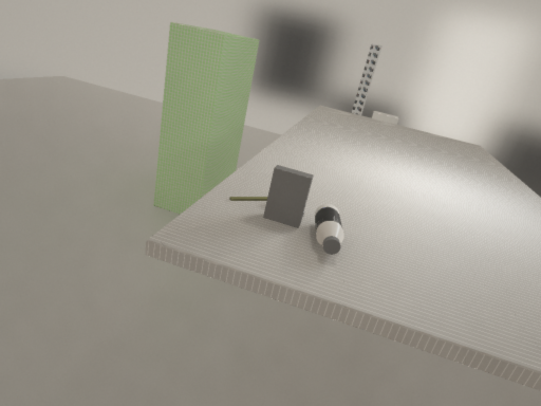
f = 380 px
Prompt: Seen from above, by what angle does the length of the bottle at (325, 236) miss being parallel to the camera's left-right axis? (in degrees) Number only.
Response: 86

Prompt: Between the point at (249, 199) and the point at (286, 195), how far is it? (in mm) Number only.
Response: 119

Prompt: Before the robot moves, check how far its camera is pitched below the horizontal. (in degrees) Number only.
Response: 23

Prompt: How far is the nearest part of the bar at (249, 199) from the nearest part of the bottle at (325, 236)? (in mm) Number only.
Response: 112

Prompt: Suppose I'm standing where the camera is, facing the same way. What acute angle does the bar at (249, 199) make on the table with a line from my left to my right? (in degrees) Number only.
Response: 27

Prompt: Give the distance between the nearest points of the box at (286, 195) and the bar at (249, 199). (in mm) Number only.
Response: 60

